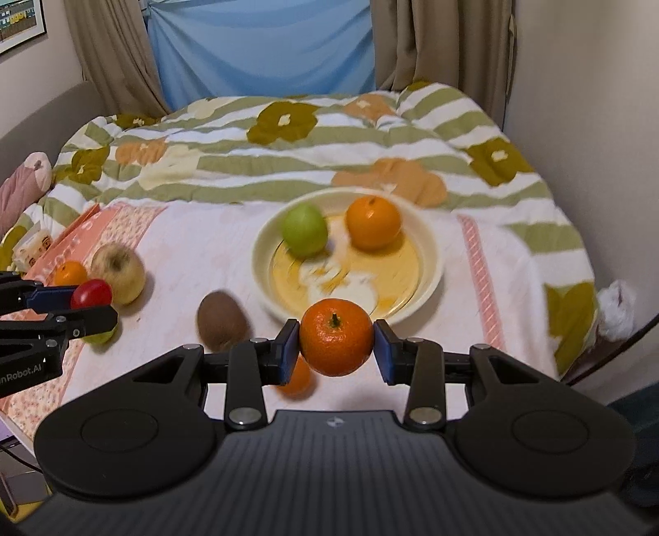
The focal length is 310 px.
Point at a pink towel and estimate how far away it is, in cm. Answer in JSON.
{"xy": [197, 248], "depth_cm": 37.1}
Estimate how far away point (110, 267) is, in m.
0.28
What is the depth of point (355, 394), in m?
0.24
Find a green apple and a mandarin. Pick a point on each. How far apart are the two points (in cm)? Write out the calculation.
Green apple: pixel (304, 231), depth ≈ 31.3 cm
Mandarin: pixel (337, 343), depth ≈ 12.1 cm
Difference across the image ≈ 6.8 cm
Depth difference = 31.3 - 12.1 = 19.2 cm
Straight-line distance = √(difference across the image² + depth difference²) = √(6.8² + 19.2²) = 20.4 cm
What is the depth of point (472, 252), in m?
0.34
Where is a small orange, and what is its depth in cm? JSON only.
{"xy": [70, 273], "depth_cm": 30.5}
